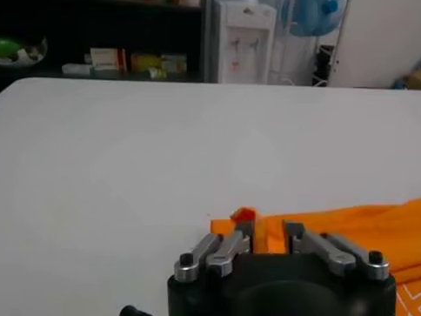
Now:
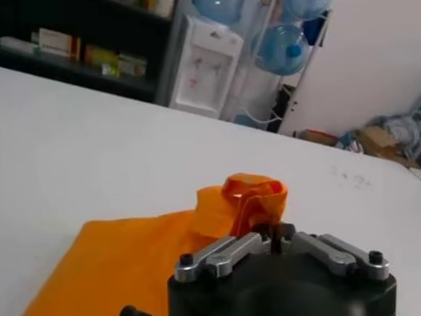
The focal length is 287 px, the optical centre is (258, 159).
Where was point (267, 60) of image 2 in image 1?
[301, 23]
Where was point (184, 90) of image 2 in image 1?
[228, 75]
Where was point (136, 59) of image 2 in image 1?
[176, 57]
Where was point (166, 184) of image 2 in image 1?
[274, 146]
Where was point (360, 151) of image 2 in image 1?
hidden
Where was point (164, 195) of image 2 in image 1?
[278, 155]
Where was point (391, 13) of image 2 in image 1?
out of view
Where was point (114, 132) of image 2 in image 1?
[210, 113]
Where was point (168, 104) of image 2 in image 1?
hidden
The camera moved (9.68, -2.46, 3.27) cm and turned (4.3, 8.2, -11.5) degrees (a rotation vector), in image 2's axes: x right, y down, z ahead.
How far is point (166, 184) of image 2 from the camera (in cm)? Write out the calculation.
In image 1: (274, 146)
Lens distortion: small
With the camera's turn undone = (274, 146) rotated by (-4.3, -8.2, 11.5) degrees = (233, 167)
Parallax in x = 233 - 166 = 67 px
Pixels from centre = 233 - 258 = -25 px
Depth = (focal length × move right - pixels from centre × move ahead) / parallax = (287 × 9.68 - (-25) × 3.27) / 67 = (2778.16 - (-81.75)) / 67 = 2859.91 / 67 = 42.7 cm
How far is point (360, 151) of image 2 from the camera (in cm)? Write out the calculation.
In image 1: hidden, so can't triangulate
Depth by eye ≈ 225.2 cm
